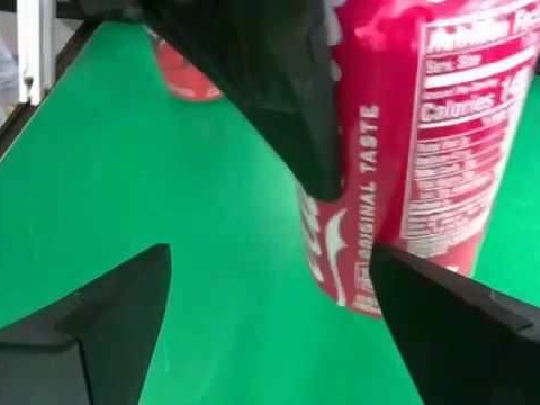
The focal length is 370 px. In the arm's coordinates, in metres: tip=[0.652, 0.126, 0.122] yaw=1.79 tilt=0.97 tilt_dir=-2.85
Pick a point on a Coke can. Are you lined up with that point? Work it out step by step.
Coke can: at (426, 146)
Spot straight below the gripper: (285, 344)
Gap right in the image: about 0.035 m
Gap up in the image: about 0.011 m
Image right, in the arm's axes = (cos(yaw), sin(yaw)) = (cos(1.79), sin(1.79)) = (-0.217, 0.976)
Image up, in the arm's axes = (-sin(yaw), cos(yaw)) = (-0.976, -0.217)
Move = gap right * image right + gap up * image up = 0.035 * (-0.217, 0.976) + 0.011 * (-0.976, -0.217) = (-0.018, 0.032) m
New position = tip + move = (0.652, 0.126) + (-0.018, 0.032) = (0.634, 0.158) m
Length of the move = sqrt((-0.018)^2 + 0.032^2) = 0.037 m
Lined up (within 0.02 m)? 0.037 >= 0.02, so no
